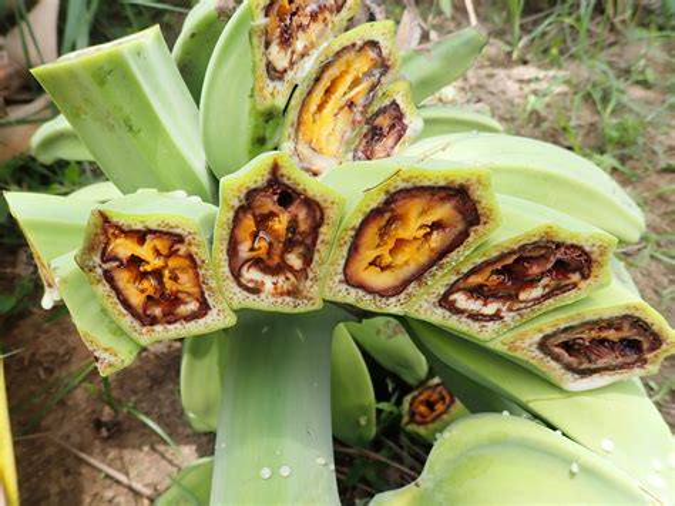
The distance between the camera and the green banana peel near column 543, row 178 comes out to 409 mm.
